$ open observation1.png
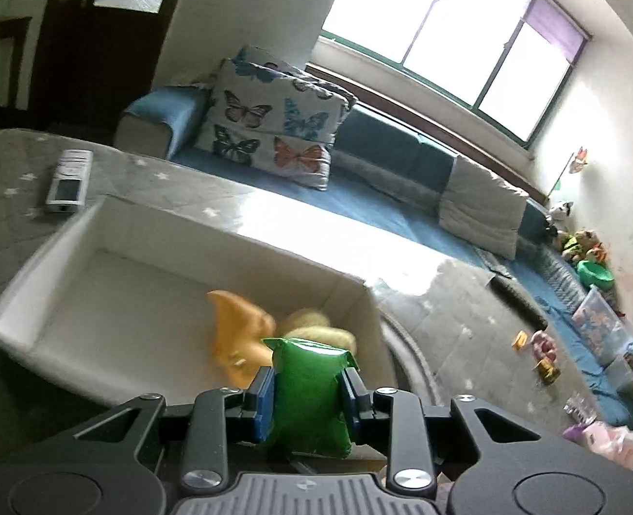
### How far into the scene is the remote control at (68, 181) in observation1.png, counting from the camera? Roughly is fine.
38cm

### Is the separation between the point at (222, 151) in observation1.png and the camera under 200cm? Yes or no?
yes

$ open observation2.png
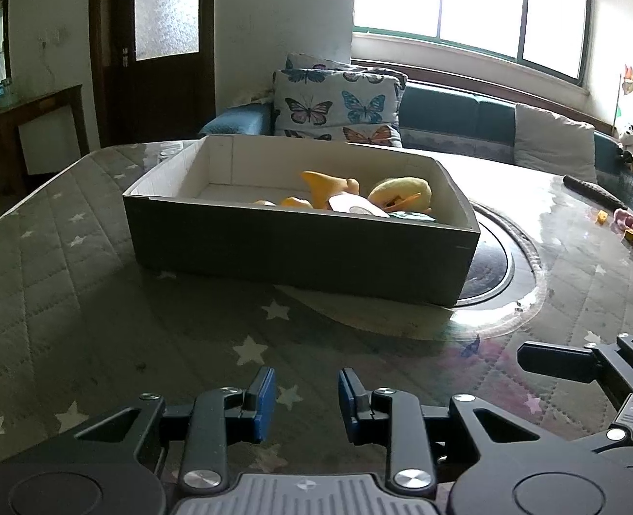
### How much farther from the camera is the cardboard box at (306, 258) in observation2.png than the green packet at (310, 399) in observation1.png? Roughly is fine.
13cm

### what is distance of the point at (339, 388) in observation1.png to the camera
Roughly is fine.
14cm

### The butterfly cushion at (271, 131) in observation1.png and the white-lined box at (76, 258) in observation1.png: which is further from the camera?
the butterfly cushion

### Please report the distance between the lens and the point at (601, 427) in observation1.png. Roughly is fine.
36cm

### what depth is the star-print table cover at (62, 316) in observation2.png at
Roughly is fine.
24cm

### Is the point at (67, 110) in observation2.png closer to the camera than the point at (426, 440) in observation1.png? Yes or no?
no

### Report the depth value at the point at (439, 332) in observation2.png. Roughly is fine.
25cm

